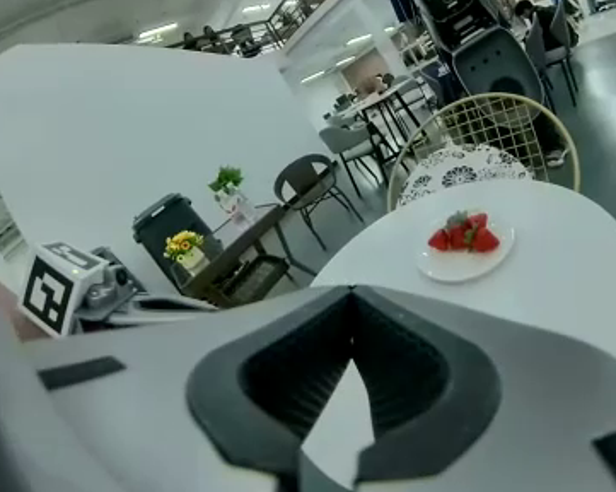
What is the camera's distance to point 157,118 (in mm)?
2661

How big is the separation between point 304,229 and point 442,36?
7.344 ft

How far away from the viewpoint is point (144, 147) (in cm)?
261.7

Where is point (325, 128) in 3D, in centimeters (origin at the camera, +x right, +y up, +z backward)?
(13.4, 105.5, -219.1)

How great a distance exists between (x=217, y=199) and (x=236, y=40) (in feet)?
17.65

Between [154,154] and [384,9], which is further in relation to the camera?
[384,9]

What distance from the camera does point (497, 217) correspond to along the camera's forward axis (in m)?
0.33

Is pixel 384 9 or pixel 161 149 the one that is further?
pixel 384 9

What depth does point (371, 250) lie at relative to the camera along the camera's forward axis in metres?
0.50

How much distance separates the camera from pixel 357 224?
2.24m

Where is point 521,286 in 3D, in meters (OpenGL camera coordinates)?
(0.235, -0.062, -0.243)

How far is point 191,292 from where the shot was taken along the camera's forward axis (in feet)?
4.17

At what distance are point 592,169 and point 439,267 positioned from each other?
143.1 cm

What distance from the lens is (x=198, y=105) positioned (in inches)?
114.37

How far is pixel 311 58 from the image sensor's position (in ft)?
15.60

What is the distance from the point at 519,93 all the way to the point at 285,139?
126.29 inches

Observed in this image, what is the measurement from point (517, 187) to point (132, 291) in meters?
0.56

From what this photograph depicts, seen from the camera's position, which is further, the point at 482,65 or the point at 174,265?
the point at 174,265

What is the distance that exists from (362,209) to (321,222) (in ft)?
1.57

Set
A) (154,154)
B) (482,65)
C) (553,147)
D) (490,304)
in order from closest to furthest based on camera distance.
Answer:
1. (490,304)
2. (482,65)
3. (553,147)
4. (154,154)

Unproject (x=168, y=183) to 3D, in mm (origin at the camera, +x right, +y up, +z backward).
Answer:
(-1592, 616, -2774)

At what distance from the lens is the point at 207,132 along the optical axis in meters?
2.97

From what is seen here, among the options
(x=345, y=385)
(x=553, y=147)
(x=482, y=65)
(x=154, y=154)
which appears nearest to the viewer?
(x=345, y=385)
